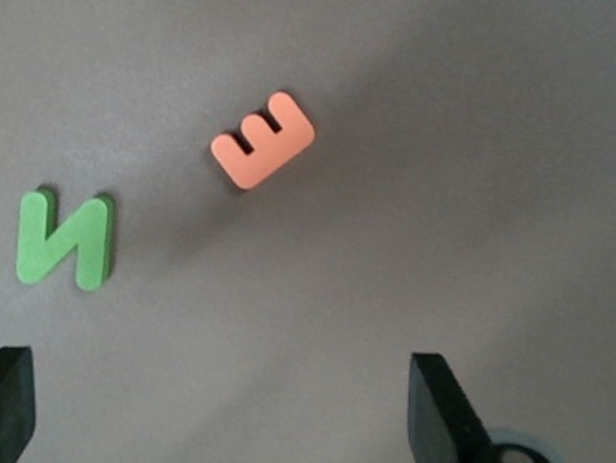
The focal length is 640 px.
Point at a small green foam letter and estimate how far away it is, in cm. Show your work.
Location: (46, 243)
Edge pixels: (18, 236), (111, 243)
Size in the image = √((111 − 18)² + (243 − 236)²) = 93 px
True size ≈ 3.2 cm
Distance = focal length × true size ÷ size in the image = 640 × 3.2 ÷ 93 = 22.0 cm
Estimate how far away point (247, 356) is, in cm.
22.4
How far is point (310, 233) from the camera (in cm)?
22.0
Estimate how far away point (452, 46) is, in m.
0.21
